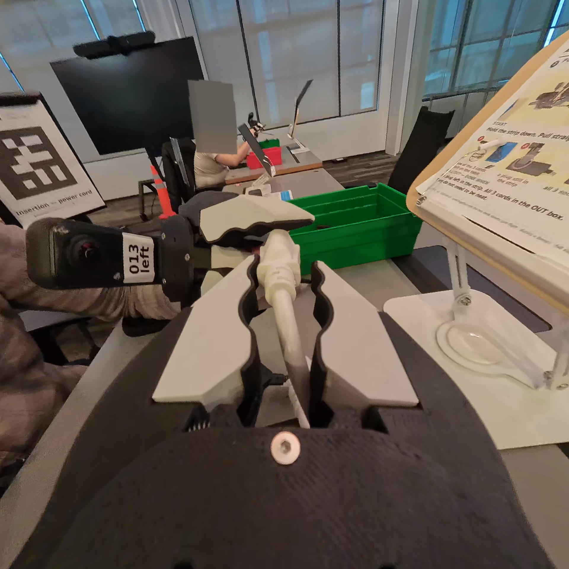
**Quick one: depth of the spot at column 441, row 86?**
Looks like 4.365 metres.

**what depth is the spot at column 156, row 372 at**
It's roughly 0.069 metres from the lens.

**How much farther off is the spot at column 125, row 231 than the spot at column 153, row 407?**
Estimated 0.126 metres.

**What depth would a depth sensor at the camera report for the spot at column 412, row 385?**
I'd estimate 0.067 metres.

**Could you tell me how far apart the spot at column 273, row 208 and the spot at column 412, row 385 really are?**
Estimated: 0.113 metres.

